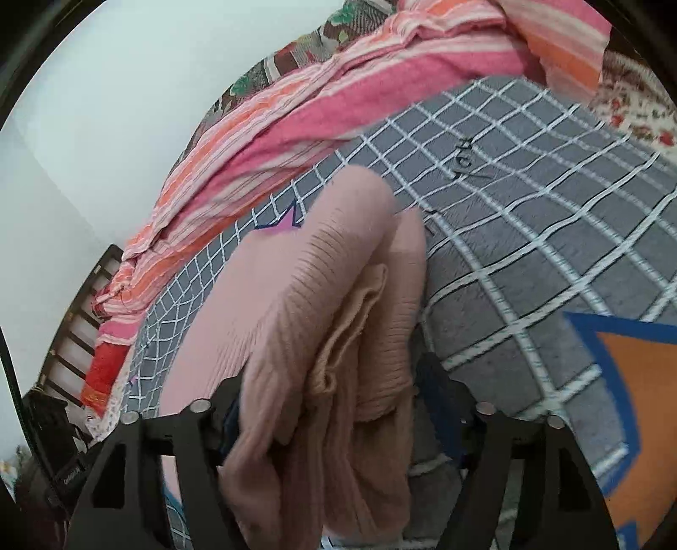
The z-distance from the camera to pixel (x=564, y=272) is 0.096 m.
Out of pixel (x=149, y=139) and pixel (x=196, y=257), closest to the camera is pixel (x=196, y=257).
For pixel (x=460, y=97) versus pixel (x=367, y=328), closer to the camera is pixel (x=367, y=328).
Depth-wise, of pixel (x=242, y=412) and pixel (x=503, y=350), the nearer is pixel (x=242, y=412).
